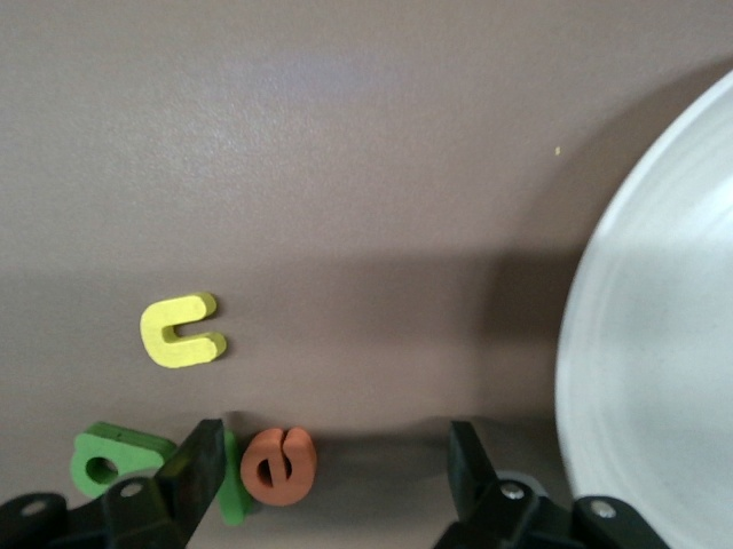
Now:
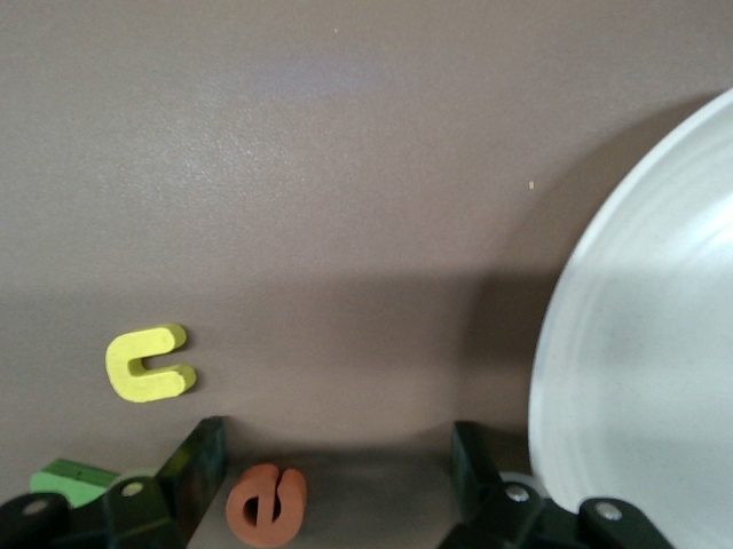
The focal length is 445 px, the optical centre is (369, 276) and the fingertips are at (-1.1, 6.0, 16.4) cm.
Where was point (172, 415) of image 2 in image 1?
[204, 381]
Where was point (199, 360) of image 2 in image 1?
[229, 328]
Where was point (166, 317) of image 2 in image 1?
[197, 286]
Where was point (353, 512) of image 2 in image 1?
[363, 482]
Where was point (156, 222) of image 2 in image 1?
[185, 192]
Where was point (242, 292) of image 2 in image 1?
[270, 260]
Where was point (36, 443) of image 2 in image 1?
[76, 407]
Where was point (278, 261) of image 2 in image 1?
[305, 229]
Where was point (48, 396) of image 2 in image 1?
[87, 362]
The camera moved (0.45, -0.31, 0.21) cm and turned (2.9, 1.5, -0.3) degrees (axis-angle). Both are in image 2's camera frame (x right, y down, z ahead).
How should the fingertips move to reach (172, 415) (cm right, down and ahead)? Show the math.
Same point in image 1: (204, 381)
Lens distortion: small
With the camera's turn undone = (204, 381) rotated by (-2.9, -1.5, 0.3) degrees = (188, 405)
Disparity in x = 188 - 172 = 16 px
Pixels from centre = 188 - 369 = -181 px
Depth = (focal length × move right - pixels from centre × move ahead) / disparity = (445 × 0.45 - (-181) × 0.21) / 16 = (200.25 - (-38.01)) / 16 = 238.26 / 16 = 14.9 cm
Right of the camera = (x - centre x) × depth / focal length = (172 - 369) × 14.9 / 445 = -6.6 cm
Down from the camera = (y - centre y) × depth / focal length = (415 - 276) × 14.9 / 445 = 4.7 cm
Offset = (right, down, depth) - fingertips = (-6.6, 4.7, 14.9) - (-1.1, 6.0, 16.4) = (-5.5, -1.3, -1.5) cm
Between the fingers? no
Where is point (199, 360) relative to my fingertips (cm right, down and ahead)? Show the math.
Same point in image 1: (229, 328)
Lens distortion: small
With the camera's turn undone = (229, 328) rotated by (-2.9, -1.5, 0.3) degrees = (215, 351)
Disparity in x = 215 - 199 = 16 px
Pixels from centre = 215 - 369 = -154 px
Depth = (focal length × move right - pixels from centre × move ahead) / disparity = (445 × 0.45 - (-154) × 0.21) / 16 = (200.25 - (-32.34)) / 16 = 232.59 / 16 = 14.5 cm
Right of the camera = (x - centre x) × depth / focal length = (199 - 369) × 14.5 / 445 = -5.5 cm
Down from the camera = (y - centre y) × depth / focal length = (360 - 276) × 14.5 / 445 = 2.7 cm
Offset = (right, down, depth) - fingertips = (-5.5, 2.7, 14.5) - (-1.1, 6.0, 16.4) = (-4.4, -3.3, -1.9) cm
Between the fingers? no
